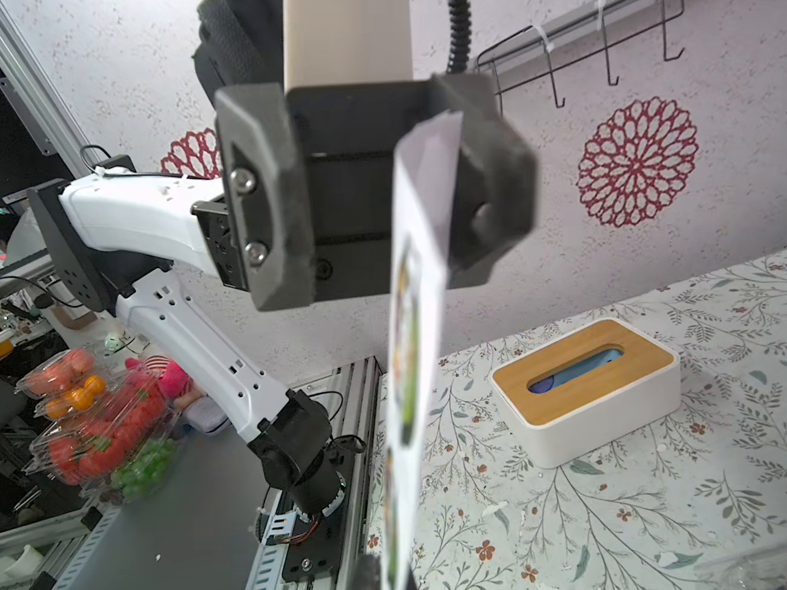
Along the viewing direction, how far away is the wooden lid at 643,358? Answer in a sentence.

The wooden lid at 643,358 appears at a camera distance of 449 millimetres.

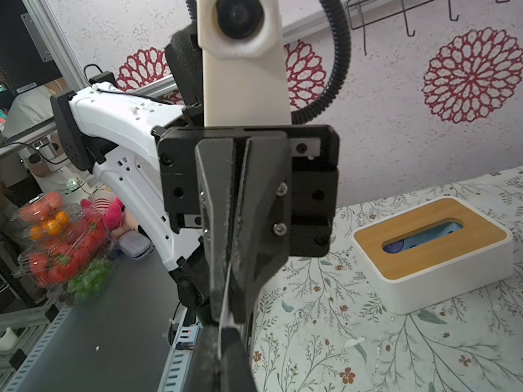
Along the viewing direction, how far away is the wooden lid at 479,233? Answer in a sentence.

The wooden lid at 479,233 appears at a camera distance of 430 millimetres.

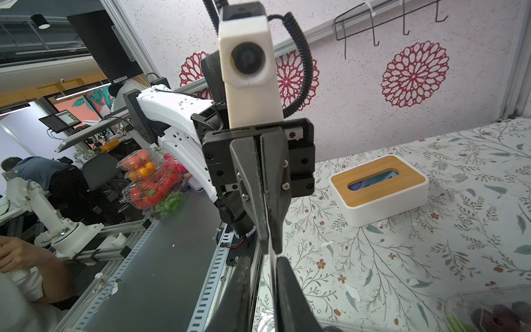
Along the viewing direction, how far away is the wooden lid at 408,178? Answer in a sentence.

The wooden lid at 408,178 appears at a camera distance of 407 millimetres.

